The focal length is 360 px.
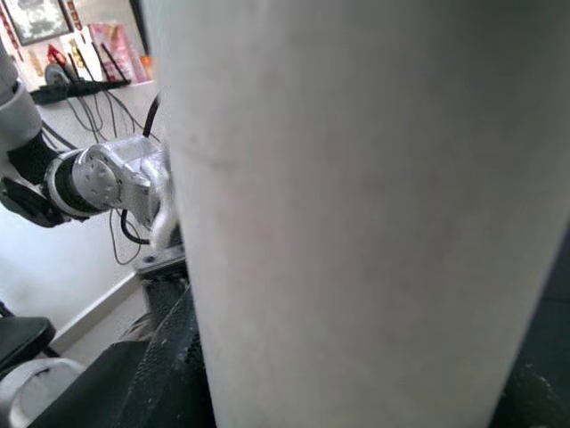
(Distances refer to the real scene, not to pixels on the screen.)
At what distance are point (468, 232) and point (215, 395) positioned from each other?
0.051m

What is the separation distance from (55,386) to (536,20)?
45.5 cm

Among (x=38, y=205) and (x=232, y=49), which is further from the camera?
(x=38, y=205)

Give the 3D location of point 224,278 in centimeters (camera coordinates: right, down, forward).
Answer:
(-1.0, 1.1, 5.9)

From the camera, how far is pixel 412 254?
0.162 feet

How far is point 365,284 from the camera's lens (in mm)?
52

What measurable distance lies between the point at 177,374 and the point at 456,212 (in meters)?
0.051

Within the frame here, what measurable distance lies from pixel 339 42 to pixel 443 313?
40 mm

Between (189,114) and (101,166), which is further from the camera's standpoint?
(101,166)

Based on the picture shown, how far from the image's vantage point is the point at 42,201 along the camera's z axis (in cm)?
35.1

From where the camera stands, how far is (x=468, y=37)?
41 mm

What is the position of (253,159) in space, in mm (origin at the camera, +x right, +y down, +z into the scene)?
(-4, -7, 49)

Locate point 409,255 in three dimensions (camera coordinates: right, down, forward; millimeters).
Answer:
(17, 6, 49)

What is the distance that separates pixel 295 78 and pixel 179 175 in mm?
26

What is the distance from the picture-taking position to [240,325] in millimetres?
60

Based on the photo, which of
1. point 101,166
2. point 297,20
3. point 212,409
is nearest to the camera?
point 297,20

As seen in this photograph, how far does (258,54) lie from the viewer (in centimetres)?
4.5

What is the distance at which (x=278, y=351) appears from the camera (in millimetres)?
59

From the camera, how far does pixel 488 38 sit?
0.041m

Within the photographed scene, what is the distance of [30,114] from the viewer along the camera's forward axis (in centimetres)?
32.5

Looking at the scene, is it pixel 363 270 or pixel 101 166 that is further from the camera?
pixel 101 166

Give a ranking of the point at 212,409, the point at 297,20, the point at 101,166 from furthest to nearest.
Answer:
the point at 101,166, the point at 212,409, the point at 297,20
